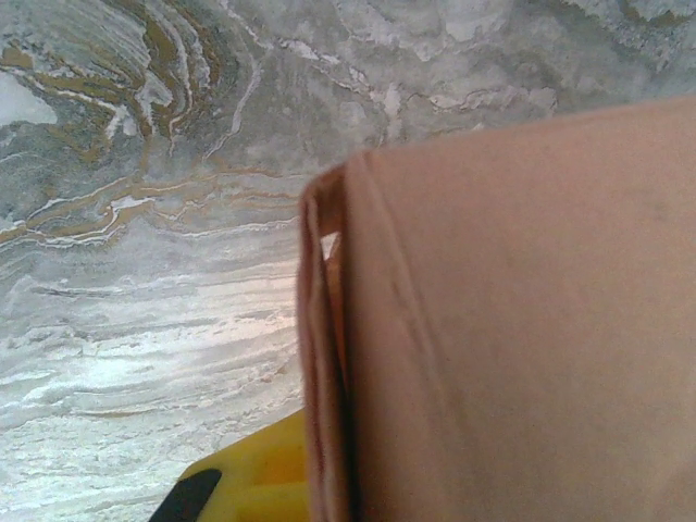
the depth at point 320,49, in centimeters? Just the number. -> 12
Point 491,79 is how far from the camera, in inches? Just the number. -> 6
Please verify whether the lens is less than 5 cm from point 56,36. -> Nope
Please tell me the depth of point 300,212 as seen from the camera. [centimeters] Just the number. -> 14
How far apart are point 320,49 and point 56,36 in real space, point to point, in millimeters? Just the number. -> 64
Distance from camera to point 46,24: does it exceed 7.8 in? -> Nope
